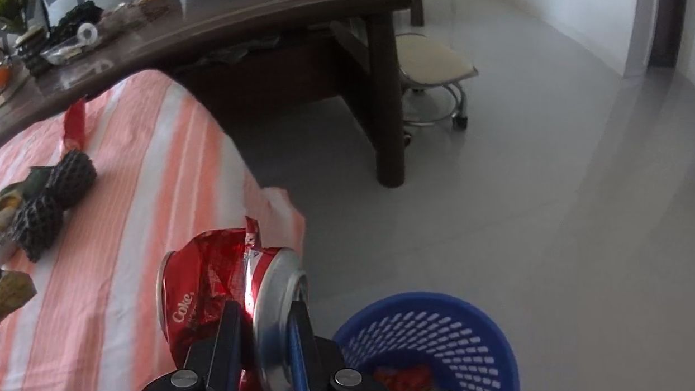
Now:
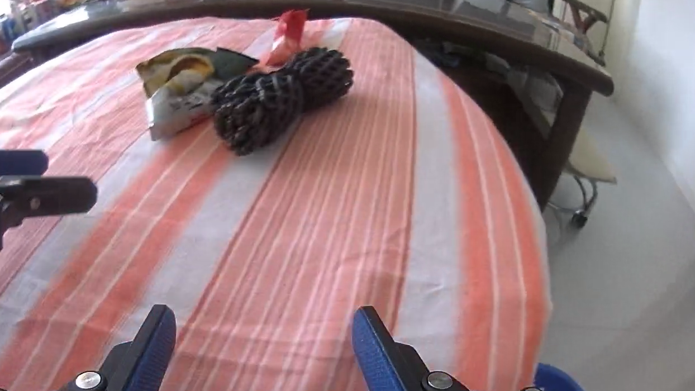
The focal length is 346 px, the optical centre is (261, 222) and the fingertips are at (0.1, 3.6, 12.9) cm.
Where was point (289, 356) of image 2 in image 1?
[58, 374]
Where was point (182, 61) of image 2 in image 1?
out of view
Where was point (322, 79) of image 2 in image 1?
[68, 183]
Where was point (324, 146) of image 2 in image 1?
[80, 230]
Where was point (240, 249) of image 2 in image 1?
[41, 323]
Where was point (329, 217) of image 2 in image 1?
[77, 284]
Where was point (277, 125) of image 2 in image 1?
[46, 235]
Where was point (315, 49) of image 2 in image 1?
[65, 157]
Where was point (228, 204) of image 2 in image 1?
[36, 295]
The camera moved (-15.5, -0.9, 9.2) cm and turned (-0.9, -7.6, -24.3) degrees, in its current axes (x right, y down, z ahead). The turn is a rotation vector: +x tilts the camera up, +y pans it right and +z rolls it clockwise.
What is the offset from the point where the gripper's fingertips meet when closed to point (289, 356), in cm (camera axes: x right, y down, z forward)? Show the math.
In image 1: (58, 374)
Lens distortion: too large to triangulate
Estimated depth ≈ 12.3 cm
Right of the camera ≈ 1.1 cm
Down from the camera ≈ 5.0 cm
From the fingertips = (right, down, depth) − fingertips = (1.1, 5.0, 12.3) − (0.1, 3.6, 12.9) = (1.0, 1.4, -0.6) cm
Would closing now pinch that exact spot? maybe
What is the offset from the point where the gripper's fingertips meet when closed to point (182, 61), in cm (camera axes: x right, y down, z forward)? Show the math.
In image 1: out of view, so can't triangulate
Estimated depth ≈ 24.5 cm
Right of the camera ≈ -6.2 cm
Down from the camera ≈ -12.6 cm
From the fingertips = (right, down, depth) − fingertips = (-6.2, -12.6, 24.5) − (0.1, 3.6, 12.9) = (-6.3, -16.2, 11.6) cm
Would closing now pinch that exact spot? no
